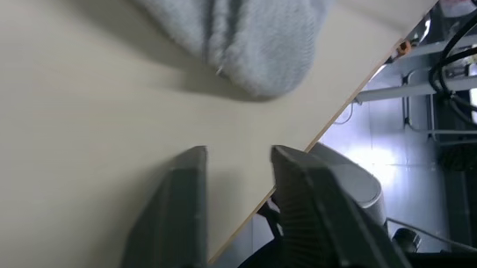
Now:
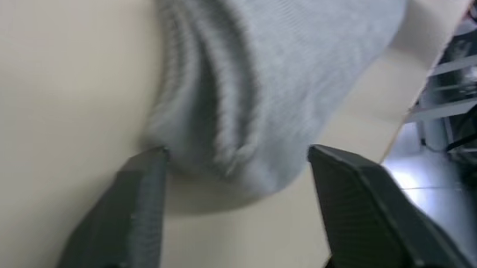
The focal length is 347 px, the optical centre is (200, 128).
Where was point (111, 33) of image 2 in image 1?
out of view
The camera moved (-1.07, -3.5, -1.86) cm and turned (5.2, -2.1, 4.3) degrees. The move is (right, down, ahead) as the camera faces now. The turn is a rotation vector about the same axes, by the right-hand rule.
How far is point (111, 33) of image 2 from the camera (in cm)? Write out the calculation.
Match in image 1: out of view, so can't triangulate
Estimated depth ≈ 10.5 cm
